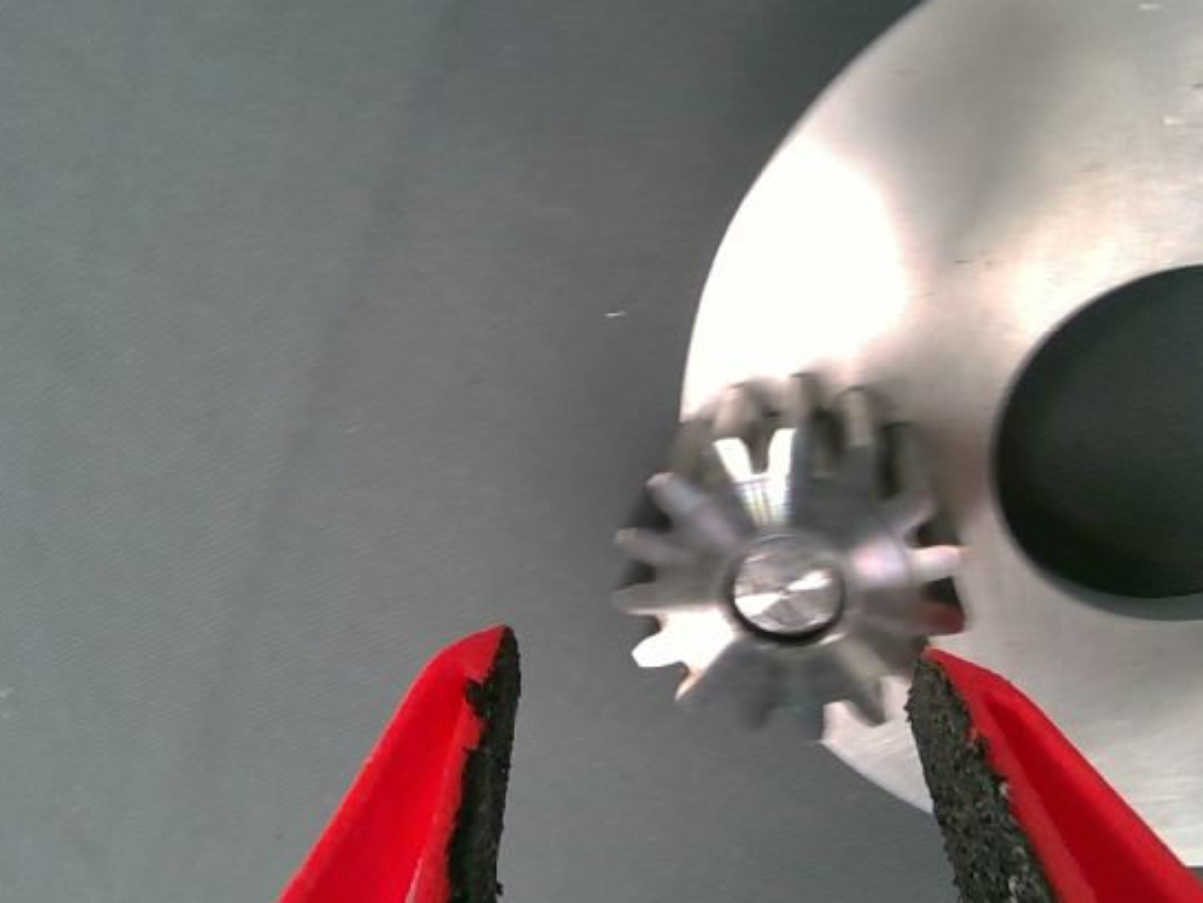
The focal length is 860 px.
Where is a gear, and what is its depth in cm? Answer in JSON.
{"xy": [800, 588], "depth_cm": 10.6}
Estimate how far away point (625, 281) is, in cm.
12.7
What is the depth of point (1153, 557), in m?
0.12
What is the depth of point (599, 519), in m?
0.14
